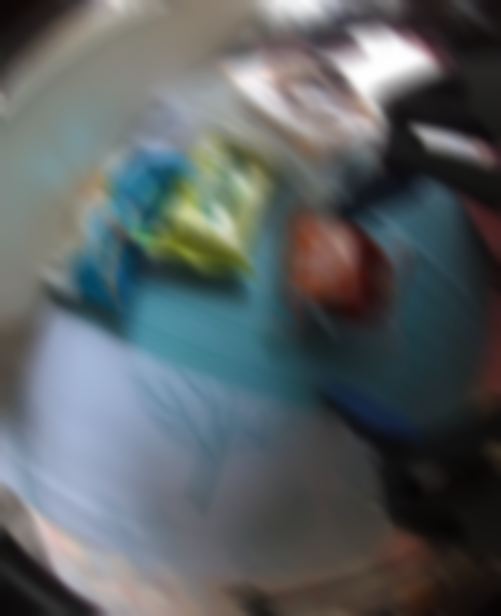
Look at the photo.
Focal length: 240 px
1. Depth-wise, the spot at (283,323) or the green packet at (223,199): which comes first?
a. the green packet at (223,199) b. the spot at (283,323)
a
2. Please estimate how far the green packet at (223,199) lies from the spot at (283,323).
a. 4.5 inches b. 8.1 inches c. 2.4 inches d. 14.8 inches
c
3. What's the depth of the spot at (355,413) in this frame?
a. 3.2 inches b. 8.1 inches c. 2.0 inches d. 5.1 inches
a
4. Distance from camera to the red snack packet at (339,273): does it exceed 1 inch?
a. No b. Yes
b
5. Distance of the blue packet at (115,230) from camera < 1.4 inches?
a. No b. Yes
a
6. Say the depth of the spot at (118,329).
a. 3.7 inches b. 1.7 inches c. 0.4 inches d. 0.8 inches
a
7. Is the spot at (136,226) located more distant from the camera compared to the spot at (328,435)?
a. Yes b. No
b
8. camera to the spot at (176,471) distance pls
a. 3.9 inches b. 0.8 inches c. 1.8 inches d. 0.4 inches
a
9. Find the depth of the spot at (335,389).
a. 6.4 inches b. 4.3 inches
b
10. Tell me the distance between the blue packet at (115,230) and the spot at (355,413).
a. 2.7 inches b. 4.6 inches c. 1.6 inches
b
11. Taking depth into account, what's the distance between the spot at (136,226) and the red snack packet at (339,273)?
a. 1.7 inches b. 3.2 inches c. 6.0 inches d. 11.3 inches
b
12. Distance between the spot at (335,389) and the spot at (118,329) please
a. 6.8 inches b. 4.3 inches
b
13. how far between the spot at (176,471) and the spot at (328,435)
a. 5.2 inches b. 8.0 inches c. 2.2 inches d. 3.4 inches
d
